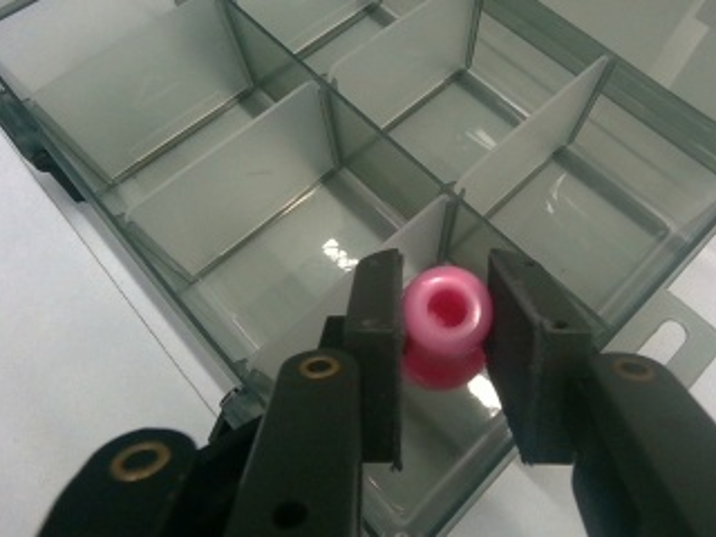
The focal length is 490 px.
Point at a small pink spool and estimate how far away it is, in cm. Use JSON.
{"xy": [448, 305], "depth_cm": 9.5}
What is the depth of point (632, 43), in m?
0.19
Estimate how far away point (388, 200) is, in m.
0.16
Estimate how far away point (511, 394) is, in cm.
8.4
